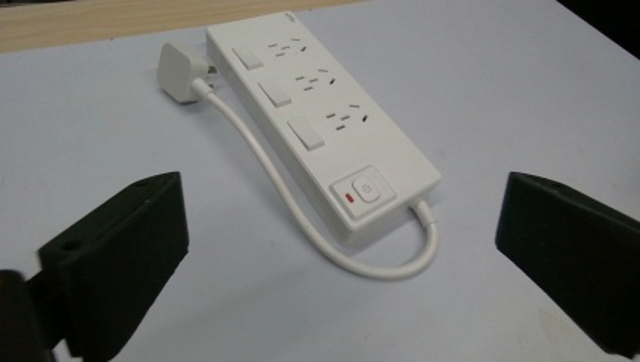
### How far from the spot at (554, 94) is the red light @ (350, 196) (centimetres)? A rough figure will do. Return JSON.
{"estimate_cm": 30}

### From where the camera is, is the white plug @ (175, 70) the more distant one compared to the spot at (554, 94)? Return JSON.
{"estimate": false}

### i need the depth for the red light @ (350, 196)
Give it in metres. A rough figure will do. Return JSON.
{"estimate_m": 0.21}

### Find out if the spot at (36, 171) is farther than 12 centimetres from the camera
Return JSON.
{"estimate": true}

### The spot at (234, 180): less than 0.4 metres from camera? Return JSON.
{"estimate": true}

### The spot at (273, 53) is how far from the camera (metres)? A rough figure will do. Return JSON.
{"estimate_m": 0.27}

